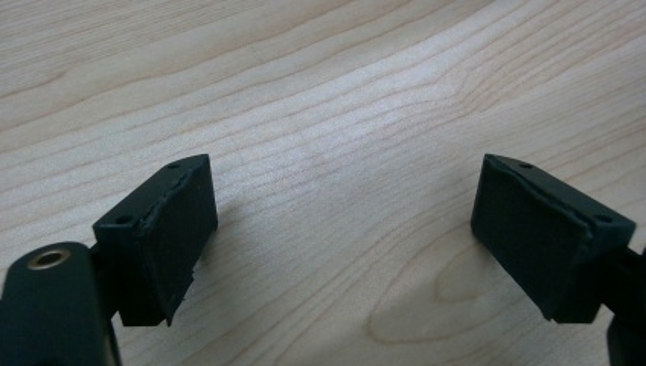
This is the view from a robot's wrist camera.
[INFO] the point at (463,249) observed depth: 10 cm
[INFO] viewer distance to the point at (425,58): 13 cm
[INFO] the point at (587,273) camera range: 6 cm
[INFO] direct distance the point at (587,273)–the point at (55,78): 18 cm
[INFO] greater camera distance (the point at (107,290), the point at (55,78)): the point at (55,78)
